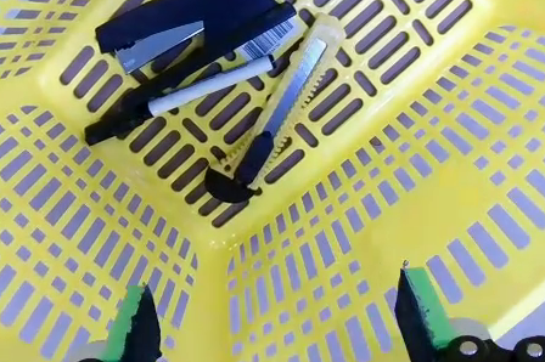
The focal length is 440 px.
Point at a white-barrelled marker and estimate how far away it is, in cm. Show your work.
Pixel: (209, 84)
Opposite edges: (148, 109), (273, 60)
Size in pixels = sqrt((273 - 148)^2 + (109 - 60)^2) = 134 px
Real size ≈ 8.4 cm
Distance from the camera = focal length * real size / size in pixels = 440 * 8.4 / 134 = 27.6 cm
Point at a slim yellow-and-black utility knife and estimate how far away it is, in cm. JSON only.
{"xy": [280, 116], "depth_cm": 28.2}
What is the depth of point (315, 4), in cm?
26.7
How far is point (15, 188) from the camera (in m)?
0.218
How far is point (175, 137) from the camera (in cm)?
30.0
